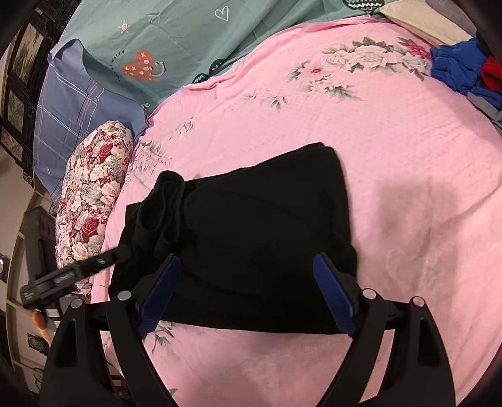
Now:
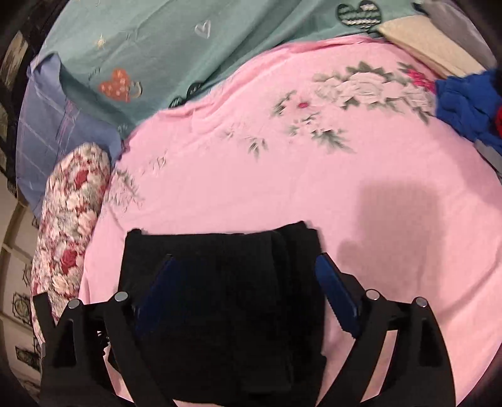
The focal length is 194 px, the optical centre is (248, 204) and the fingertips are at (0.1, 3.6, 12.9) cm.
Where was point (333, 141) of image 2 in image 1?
[342, 93]
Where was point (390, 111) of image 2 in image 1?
[390, 71]
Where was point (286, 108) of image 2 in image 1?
[302, 73]
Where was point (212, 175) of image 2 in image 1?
[240, 127]
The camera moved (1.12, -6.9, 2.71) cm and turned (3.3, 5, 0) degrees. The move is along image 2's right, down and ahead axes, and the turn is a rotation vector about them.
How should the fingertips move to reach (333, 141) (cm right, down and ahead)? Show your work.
Match in image 1: (342, 93)
Lens distortion: too large to triangulate
Depth by eye ~ 21.5 cm
Right of the camera ~ 10.5 cm
Down from the camera ~ -7.8 cm
From the fingertips = (right, down, depth) - fingertips = (10.5, -7.8, 21.5) - (0.1, 3.6, 12.9) = (10.4, -11.4, 8.6) cm
Between the fingers? no
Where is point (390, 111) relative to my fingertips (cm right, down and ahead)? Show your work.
Match in image 1: (390, 71)
Lens distortion: too large to triangulate
Depth by eye ~ 19.0 cm
Right of the camera ~ 19.5 cm
Down from the camera ~ -12.8 cm
From the fingertips = (right, down, depth) - fingertips = (19.5, -12.8, 19.0) - (0.1, 3.6, 12.9) = (19.4, -16.4, 6.1) cm
Between the fingers? no
